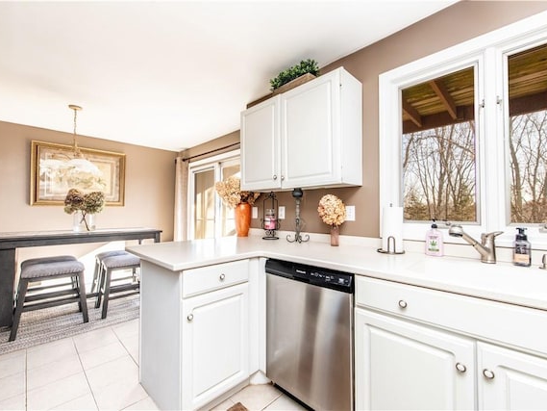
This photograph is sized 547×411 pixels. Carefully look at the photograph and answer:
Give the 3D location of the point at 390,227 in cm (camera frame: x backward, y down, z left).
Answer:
(-154, 14, -73)

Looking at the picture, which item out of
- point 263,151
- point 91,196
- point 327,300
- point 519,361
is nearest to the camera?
point 519,361

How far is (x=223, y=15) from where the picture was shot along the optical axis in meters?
1.58

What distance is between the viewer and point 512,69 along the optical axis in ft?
4.38

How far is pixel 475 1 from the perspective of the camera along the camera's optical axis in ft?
4.58

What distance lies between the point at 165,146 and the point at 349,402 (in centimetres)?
460

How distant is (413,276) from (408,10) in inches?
62.8

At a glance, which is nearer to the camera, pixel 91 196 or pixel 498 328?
pixel 498 328

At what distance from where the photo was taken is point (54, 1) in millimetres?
1489

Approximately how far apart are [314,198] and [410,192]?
75cm

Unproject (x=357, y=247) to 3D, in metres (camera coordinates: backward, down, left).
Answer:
(-1.76, 0.30, -0.59)

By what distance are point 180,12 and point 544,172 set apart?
2.21 metres

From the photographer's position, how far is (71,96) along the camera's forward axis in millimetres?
2662

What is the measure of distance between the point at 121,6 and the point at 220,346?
2060 mm

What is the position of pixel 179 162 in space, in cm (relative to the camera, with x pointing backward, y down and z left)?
(-468, -80, 173)

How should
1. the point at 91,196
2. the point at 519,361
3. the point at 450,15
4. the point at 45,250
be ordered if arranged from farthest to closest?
the point at 45,250
the point at 91,196
the point at 450,15
the point at 519,361

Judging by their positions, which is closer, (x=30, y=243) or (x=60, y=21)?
(x=60, y=21)

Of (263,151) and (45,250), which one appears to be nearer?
(263,151)

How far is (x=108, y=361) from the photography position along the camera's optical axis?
193cm

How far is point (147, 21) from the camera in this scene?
1.63 m

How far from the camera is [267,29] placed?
168cm

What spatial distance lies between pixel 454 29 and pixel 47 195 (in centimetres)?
480

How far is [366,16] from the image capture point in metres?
1.58
